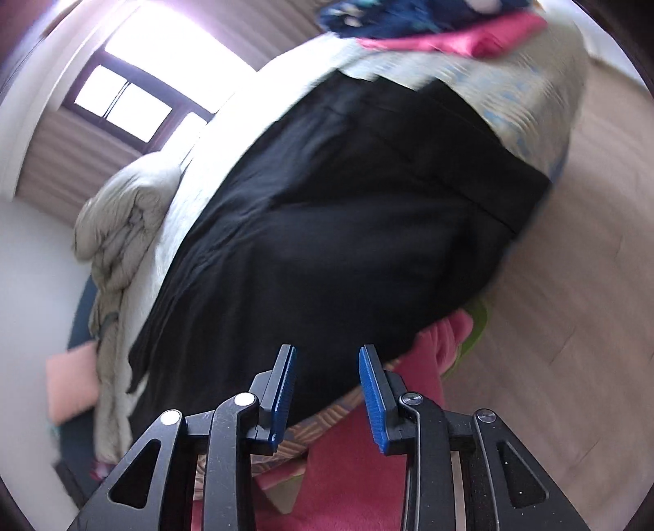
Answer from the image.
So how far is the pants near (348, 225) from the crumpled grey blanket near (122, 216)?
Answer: about 113.5cm
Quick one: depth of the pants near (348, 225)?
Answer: about 16.5cm
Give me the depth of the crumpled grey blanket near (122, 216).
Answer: about 80.0cm
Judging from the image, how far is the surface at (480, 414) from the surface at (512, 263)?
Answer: about 76.2cm
